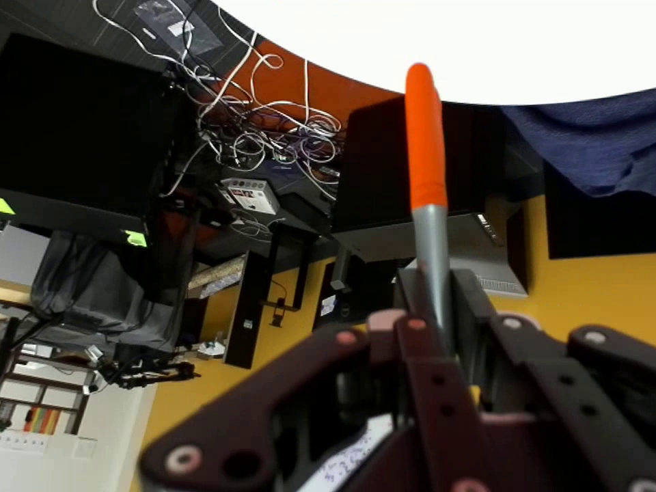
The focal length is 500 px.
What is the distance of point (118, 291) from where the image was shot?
170.6 centimetres

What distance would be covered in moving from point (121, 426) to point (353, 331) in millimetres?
3955

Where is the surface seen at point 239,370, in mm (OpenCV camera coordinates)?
(-496, 701, 2835)

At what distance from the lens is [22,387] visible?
2.255m

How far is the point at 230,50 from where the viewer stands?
4.878ft

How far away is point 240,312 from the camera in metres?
2.795

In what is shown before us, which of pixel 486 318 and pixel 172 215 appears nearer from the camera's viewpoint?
pixel 486 318

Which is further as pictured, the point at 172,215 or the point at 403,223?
the point at 172,215

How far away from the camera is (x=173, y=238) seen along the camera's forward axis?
2.191m

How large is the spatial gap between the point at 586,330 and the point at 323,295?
2.233 metres

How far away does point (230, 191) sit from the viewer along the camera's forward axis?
2289mm

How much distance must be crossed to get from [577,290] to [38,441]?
10.554 feet

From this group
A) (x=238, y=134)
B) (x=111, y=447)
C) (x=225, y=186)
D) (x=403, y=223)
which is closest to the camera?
(x=403, y=223)

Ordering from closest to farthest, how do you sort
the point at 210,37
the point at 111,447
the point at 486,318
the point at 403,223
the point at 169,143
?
the point at 486,318 < the point at 403,223 < the point at 210,37 < the point at 169,143 < the point at 111,447

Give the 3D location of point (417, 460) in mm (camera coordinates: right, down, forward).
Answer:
(14, 34, 80)

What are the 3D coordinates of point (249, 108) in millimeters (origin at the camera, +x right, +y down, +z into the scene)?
(-270, -475, 1746)

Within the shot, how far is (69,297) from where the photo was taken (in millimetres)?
1596

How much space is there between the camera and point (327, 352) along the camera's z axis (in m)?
0.114

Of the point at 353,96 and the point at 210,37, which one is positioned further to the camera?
the point at 353,96

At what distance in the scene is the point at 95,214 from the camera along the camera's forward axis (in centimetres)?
142.0

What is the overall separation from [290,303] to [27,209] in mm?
1355

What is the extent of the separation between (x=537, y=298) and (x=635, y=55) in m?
1.314

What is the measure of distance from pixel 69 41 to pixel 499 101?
1500 millimetres
